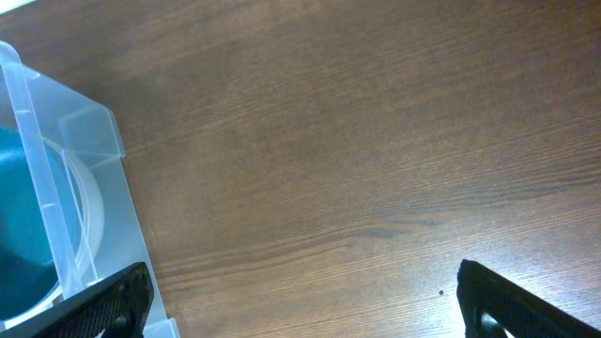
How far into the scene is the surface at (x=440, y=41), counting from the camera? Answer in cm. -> Approx. 34.1 centimetres.
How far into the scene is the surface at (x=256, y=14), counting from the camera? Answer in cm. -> Approx. 37.1 centimetres.
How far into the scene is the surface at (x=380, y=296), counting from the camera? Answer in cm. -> Approx. 33.1 centimetres.
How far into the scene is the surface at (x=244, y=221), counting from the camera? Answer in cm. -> Approx. 35.5 centimetres.
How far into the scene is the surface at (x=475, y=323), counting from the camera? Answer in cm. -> Approx. 8.4 centimetres.
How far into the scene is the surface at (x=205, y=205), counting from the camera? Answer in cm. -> Approx. 36.3 centimetres.
